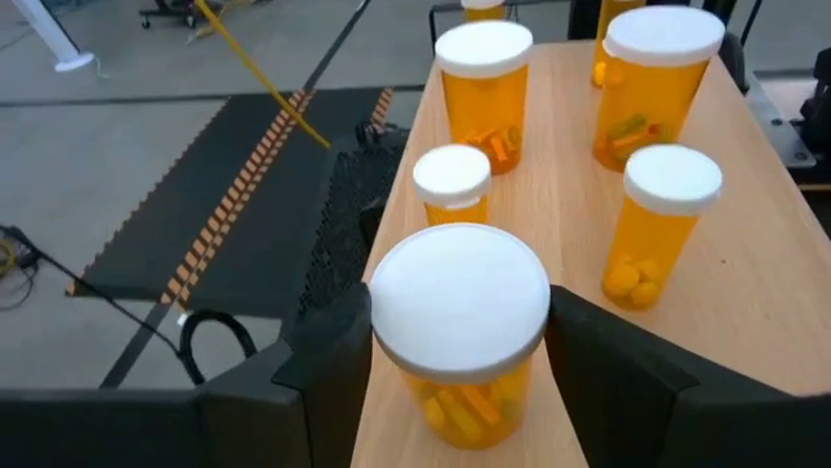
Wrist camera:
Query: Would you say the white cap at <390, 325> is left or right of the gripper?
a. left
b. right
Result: a. left
